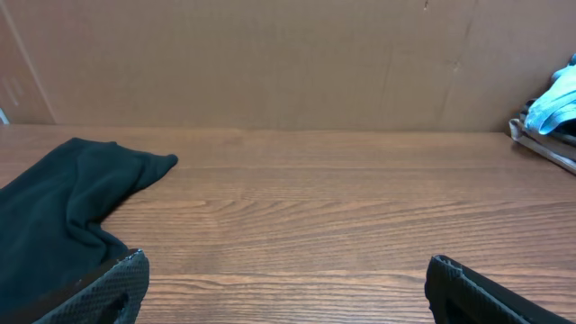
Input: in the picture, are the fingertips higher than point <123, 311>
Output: yes
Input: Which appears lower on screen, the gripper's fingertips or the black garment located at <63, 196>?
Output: the gripper's fingertips
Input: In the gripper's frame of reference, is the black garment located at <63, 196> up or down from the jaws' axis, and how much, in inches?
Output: 5 inches down
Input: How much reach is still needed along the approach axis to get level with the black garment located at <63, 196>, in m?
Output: 0.22 metres
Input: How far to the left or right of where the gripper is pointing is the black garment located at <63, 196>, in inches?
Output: 11 inches left
